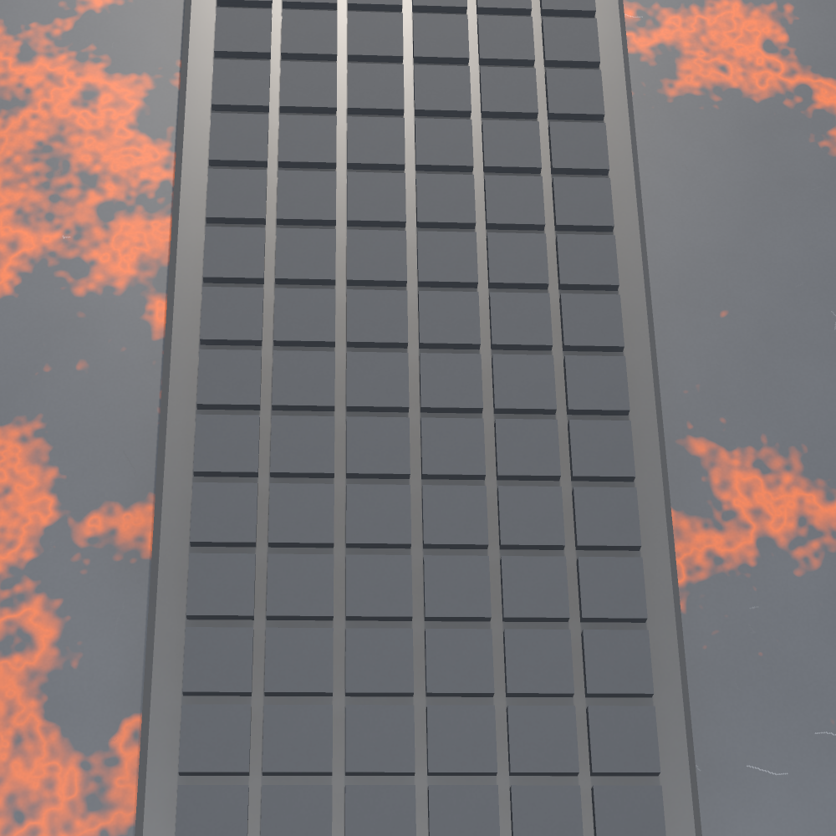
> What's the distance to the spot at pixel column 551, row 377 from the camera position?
44.0 centimeters
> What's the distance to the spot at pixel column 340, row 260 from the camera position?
45.6 centimeters
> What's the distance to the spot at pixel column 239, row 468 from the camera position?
42.2 centimeters
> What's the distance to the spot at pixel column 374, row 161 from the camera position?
46.8 centimeters
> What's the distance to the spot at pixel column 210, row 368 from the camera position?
43.5 centimeters
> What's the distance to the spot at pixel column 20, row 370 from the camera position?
45.0 centimeters
